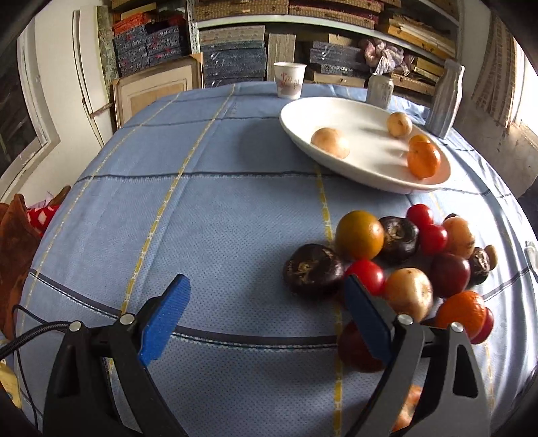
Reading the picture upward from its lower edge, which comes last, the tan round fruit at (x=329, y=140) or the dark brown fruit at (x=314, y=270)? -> the tan round fruit
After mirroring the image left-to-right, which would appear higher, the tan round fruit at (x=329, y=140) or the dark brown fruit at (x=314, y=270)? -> the tan round fruit
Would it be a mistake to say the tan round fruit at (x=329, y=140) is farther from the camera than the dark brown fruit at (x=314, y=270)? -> no
